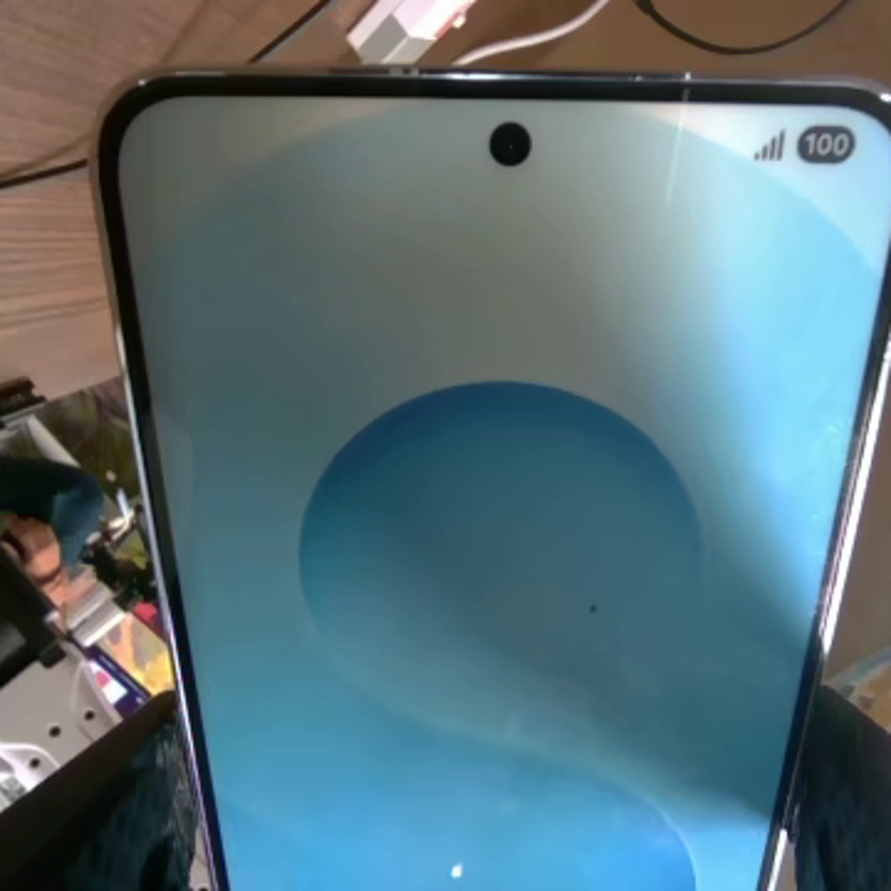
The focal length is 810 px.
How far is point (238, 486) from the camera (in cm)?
8.2
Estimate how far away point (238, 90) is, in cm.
6.9
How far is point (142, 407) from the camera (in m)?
0.08
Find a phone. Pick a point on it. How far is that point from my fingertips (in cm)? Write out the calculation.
Where the fingertips would meet: at (485, 732), depth ≈ 9.5 cm
Phone: at (506, 295), depth ≈ 7.5 cm
Ahead = object depth − fingertip depth = 7.5 − 9.5 = -2.0 cm
Right of the fingertips ≈ 0.2 cm
Down from the fingertips ≈ -4.8 cm
Straight-line distance = √(ahead² + right² + down²) = √((-2.0)² + 0.2² + (-4.8)²) = 5.2 cm
